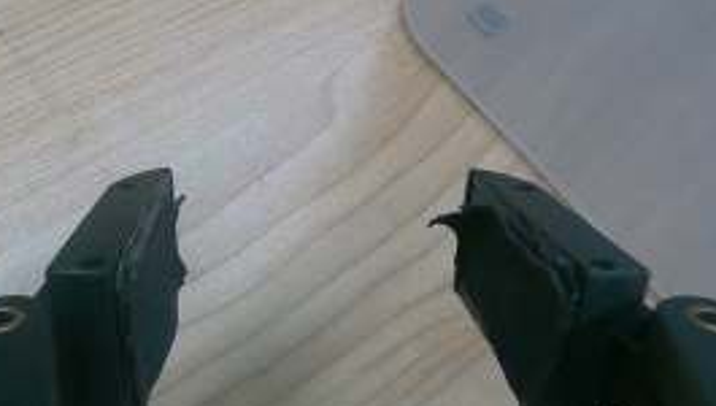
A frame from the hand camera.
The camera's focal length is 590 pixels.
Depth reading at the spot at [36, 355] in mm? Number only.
62
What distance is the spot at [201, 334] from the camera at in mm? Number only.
129
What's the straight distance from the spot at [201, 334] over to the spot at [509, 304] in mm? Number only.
69
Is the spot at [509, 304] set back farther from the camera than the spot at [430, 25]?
No
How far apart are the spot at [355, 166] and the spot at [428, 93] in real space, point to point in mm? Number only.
35
